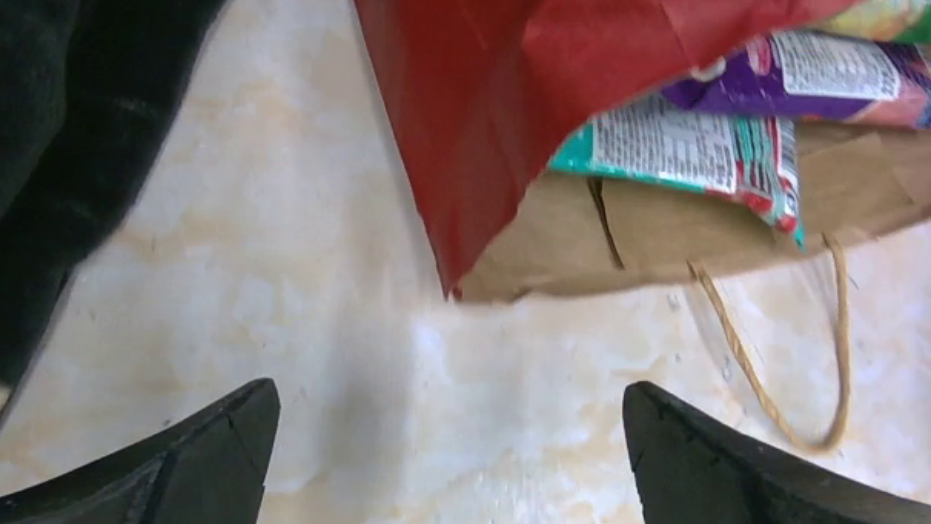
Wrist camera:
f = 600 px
In a top-to-bottom list of what's in the photo, would the purple packet at 802,74 be placed ahead of the teal packet at 738,159? yes
If detections are sorted by top-left-origin y in descending order, which comes first, the teal packet at 738,159 or the purple packet at 802,74? the teal packet
